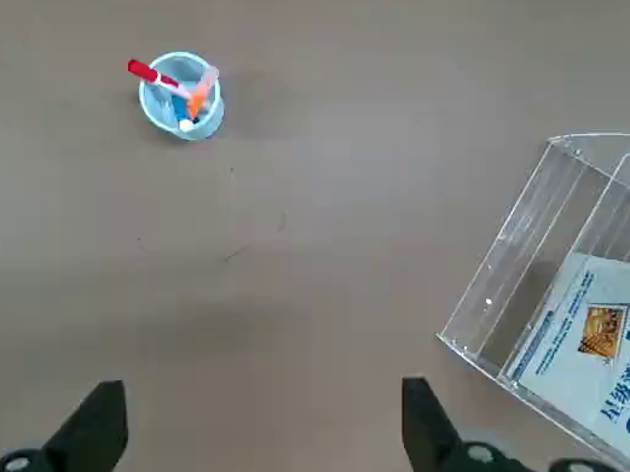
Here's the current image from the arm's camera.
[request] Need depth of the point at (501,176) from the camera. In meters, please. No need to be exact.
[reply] about 0.65m
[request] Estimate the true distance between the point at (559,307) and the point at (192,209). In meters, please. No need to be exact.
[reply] about 0.47m
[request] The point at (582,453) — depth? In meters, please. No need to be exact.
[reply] about 0.68m
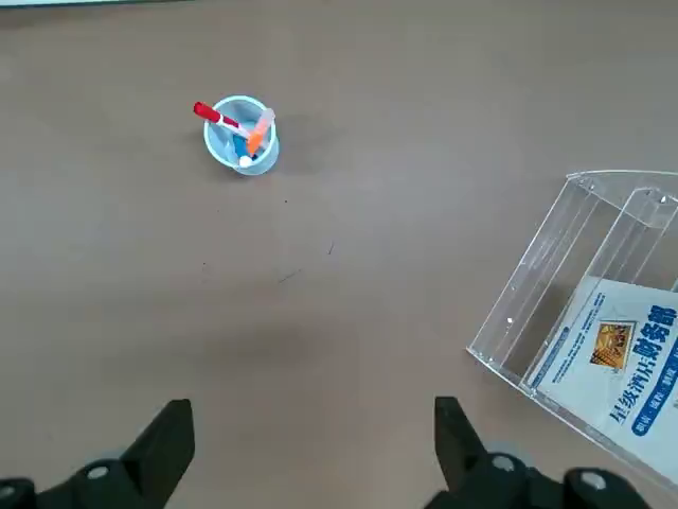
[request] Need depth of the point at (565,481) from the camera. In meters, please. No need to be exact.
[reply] about 0.10m
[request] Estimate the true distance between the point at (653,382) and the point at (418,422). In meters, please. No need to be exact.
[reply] about 0.33m
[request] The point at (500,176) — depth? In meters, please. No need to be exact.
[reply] about 0.63m
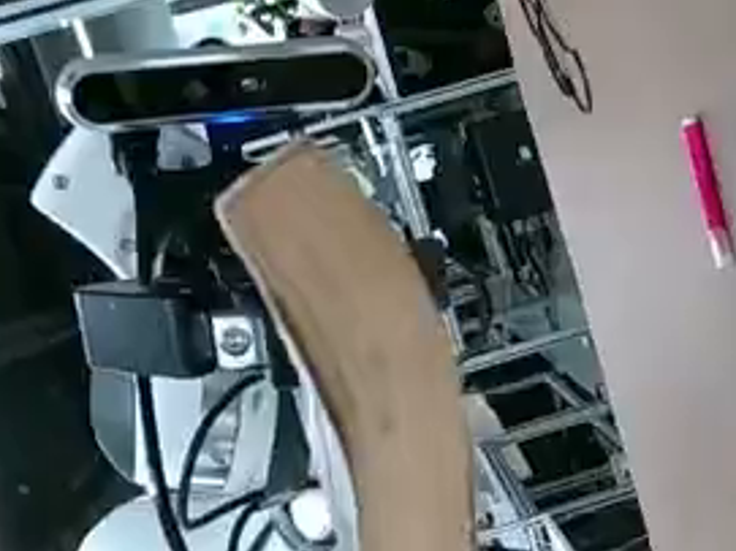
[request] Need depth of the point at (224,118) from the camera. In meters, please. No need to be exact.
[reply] about 0.44m
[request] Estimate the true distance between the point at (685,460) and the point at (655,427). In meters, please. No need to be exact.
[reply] about 0.12m
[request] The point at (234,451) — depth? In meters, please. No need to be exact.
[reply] about 0.52m
